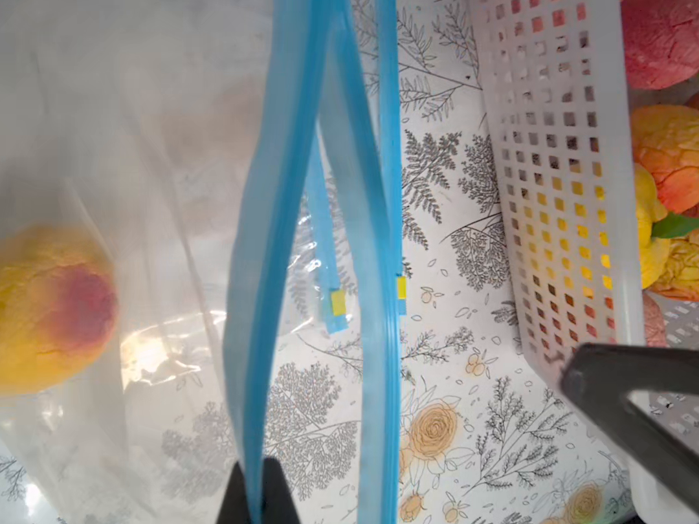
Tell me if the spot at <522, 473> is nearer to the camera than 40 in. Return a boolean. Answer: true
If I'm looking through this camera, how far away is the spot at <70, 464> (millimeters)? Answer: Looks like 217 mm.
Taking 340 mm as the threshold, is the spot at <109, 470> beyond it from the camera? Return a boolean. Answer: false
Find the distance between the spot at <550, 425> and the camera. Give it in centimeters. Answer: Close to 38.8 cm.
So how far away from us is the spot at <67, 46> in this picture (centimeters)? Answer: I'd estimate 17.4 cm.
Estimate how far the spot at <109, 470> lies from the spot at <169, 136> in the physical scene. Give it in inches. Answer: Around 7.0 in, point to point.
